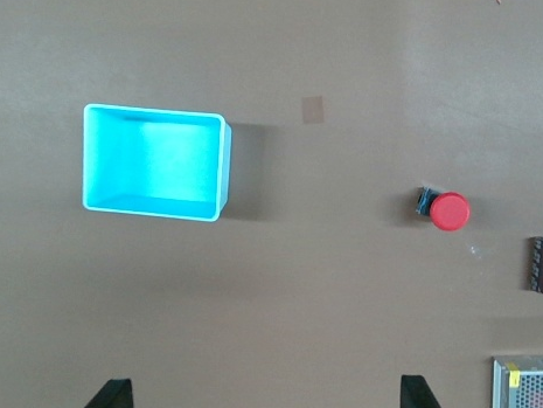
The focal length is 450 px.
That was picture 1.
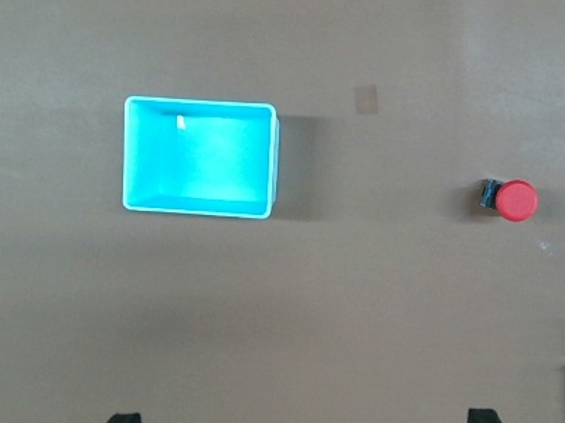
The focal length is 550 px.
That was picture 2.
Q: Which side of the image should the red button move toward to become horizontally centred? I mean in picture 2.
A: left
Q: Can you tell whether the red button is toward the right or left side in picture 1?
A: right
